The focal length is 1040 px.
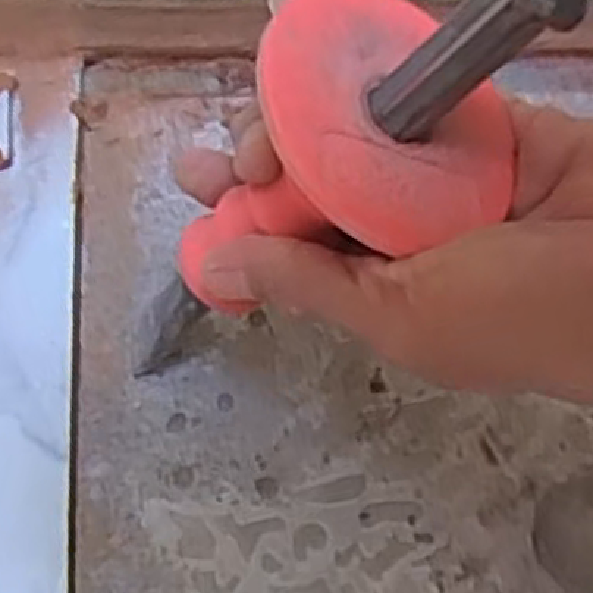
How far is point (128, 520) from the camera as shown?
0.367 meters

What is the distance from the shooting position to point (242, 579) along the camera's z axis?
1.194 ft

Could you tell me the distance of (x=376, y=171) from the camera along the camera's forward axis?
260 mm

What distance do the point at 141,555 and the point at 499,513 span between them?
132mm

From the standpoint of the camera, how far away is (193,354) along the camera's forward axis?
0.393m

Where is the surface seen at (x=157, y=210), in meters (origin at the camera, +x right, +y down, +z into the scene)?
(-0.056, -0.034, 0.414)

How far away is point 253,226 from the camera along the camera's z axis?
0.981 ft

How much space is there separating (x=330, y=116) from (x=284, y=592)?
0.183 metres

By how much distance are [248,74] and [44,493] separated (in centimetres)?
19.4

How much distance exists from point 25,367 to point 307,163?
0.173 m

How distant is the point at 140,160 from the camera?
422 mm

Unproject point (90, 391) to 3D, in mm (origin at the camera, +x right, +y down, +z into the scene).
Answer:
(-78, 36, 384)

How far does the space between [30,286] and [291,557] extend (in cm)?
14.1

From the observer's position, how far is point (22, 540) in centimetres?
35.5

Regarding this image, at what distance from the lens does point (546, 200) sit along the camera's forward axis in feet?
0.900

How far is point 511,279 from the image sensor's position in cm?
24.0

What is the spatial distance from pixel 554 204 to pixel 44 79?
23.3cm

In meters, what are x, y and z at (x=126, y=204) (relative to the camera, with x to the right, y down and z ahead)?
(-0.068, -0.036, 0.414)
